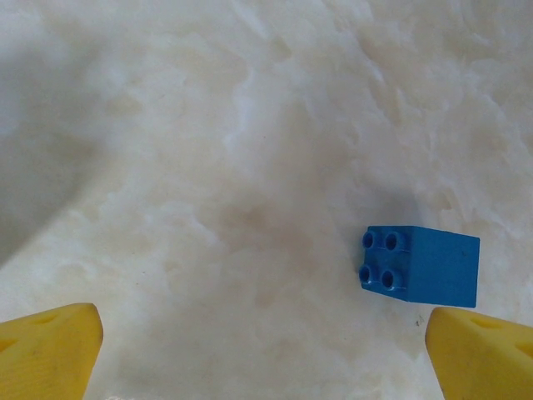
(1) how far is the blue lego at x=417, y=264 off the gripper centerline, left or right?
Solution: 64 mm to the right
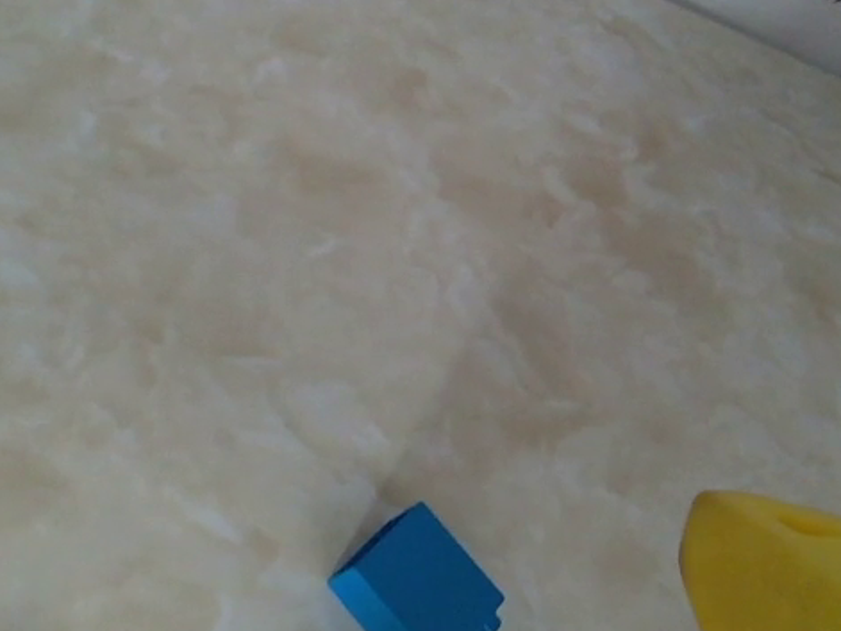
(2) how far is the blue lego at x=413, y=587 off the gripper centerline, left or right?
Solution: 24 mm to the right
